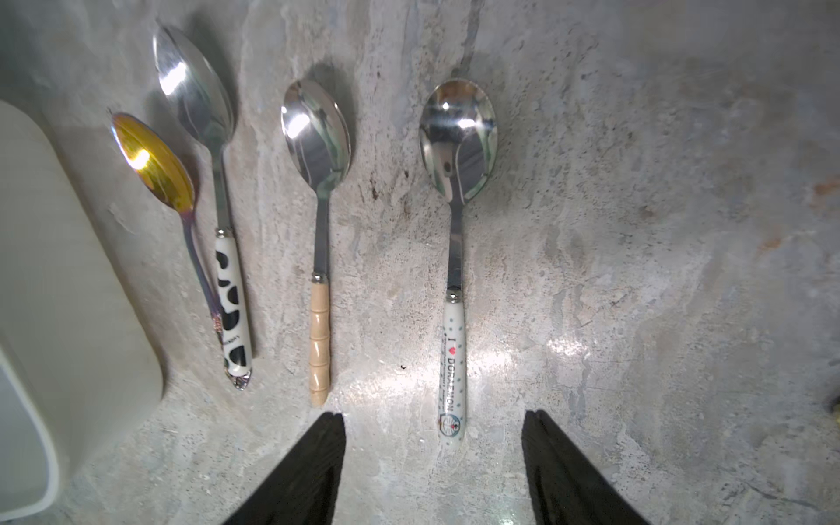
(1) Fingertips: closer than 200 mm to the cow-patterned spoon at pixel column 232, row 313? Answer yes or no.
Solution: Yes.
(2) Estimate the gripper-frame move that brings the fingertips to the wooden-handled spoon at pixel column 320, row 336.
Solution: Left: 60 mm, then down: 24 mm, then forward: 70 mm.
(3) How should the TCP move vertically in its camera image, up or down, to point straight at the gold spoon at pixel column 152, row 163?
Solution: up
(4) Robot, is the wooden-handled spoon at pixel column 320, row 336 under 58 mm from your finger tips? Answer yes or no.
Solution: No.
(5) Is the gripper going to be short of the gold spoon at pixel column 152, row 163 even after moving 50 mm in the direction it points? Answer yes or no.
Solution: Yes.
